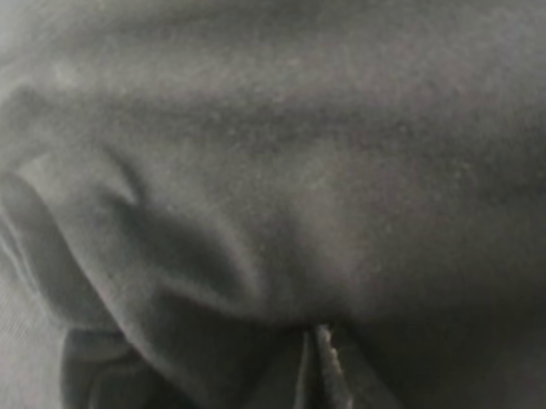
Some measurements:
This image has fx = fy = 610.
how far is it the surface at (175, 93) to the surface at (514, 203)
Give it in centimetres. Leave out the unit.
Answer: 6.2
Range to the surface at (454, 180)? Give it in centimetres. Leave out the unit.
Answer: 10.4
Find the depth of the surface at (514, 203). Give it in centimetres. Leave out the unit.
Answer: 10.3
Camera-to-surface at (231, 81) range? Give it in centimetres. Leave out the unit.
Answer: 10.6
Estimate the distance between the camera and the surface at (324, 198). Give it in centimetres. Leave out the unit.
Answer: 10.7
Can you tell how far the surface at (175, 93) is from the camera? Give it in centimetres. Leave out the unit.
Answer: 10.7
